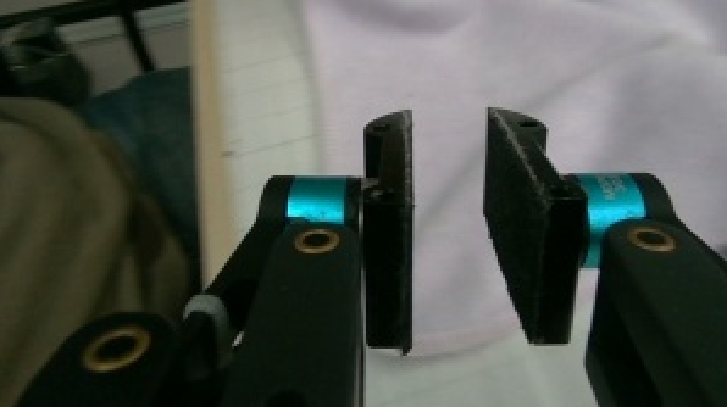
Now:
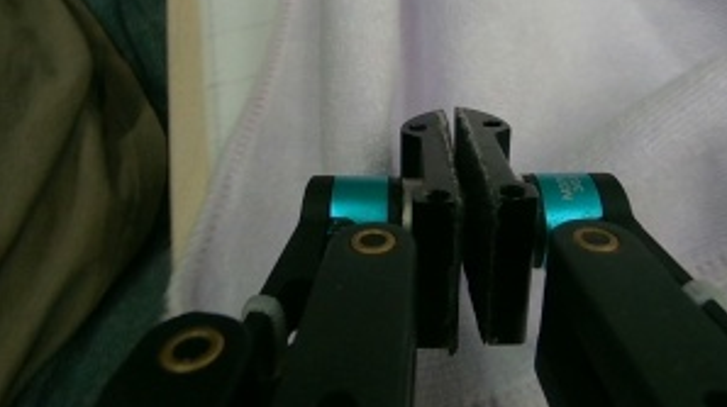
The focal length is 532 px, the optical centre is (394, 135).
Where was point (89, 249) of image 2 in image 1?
hidden
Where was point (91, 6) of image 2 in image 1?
[124, 151]
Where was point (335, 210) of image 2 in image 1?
on the gripper
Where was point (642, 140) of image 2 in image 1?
hidden
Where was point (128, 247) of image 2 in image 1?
hidden
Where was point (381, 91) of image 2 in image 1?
hidden
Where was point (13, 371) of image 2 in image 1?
out of view
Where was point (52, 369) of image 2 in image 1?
out of view
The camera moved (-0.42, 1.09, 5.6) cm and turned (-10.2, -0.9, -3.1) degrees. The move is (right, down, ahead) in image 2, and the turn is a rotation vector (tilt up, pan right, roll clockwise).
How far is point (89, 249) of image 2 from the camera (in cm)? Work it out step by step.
Same point in image 1: hidden, so can't triangulate
Estimated depth ≈ 21.7 cm
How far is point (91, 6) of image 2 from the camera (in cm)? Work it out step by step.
Same point in image 1: (124, 151)
Lens distortion: small
Without the rotation = (124, 151) rotated by (10.2, 0.9, 3.1) degrees = (133, 41)
Shift in x = 133 − 91 = 42 px
Pixels from centre = 133 − 394 = -261 px
Depth = (focal length × move right − pixels from centre × move ahead) ÷ shift = (532 × (-0.42) − (-261) × 5.6) ÷ 42 = (-223.44 − (-1461.6)) ÷ 42 = 1238.16 ÷ 42 = 29.5 cm
